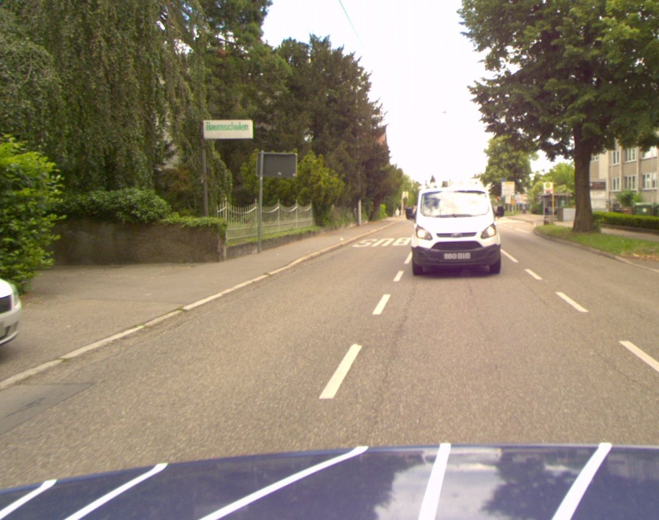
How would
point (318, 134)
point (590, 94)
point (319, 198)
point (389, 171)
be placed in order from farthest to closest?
1. point (389, 171)
2. point (318, 134)
3. point (319, 198)
4. point (590, 94)

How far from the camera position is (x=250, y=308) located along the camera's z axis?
888 cm

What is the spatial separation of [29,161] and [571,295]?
33.7 ft

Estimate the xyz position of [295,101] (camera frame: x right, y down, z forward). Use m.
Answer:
(-1.80, -9.87, 29.85)

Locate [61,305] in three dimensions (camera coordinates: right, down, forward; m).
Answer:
(-4.14, 0.67, 9.20)

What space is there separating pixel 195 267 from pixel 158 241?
110cm

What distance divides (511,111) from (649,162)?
3399cm

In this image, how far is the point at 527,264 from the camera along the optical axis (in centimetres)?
1210

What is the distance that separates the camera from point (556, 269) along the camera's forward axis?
11.1 metres

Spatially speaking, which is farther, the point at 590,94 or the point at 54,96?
the point at 590,94

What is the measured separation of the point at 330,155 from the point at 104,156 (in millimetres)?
15888

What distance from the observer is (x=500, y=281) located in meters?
9.57

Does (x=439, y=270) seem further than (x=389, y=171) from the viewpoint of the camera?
No

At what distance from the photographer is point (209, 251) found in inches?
539

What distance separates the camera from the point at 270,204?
23277mm

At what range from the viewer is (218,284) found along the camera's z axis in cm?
1112

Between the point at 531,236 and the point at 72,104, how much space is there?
18764mm

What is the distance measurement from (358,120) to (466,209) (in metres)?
19.7

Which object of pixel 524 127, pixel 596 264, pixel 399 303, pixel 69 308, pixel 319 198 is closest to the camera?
pixel 399 303

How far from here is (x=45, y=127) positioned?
10419 mm

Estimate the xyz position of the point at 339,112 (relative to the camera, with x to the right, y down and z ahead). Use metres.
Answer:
(0.88, -9.44, 30.45)

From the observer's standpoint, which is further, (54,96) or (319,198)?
(319,198)

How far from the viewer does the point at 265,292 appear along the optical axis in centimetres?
1039
